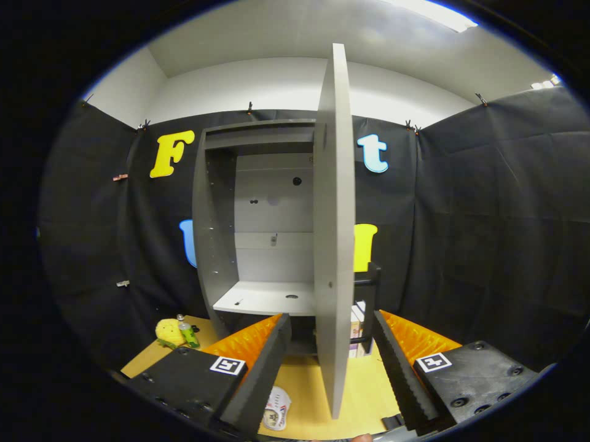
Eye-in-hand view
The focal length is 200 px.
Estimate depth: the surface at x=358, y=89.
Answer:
Approximately 107.9 centimeters
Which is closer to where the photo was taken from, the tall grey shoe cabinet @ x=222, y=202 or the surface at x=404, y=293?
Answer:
The tall grey shoe cabinet @ x=222, y=202
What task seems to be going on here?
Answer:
Opening or closing a cabinet door
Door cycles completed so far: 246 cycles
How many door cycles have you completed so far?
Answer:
I have completed 246 cycles so far.
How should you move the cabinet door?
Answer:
Swing it slowly and gently around its hinges, keeping your fingers clear of its edge.
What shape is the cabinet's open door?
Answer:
A tall, flat rectangle
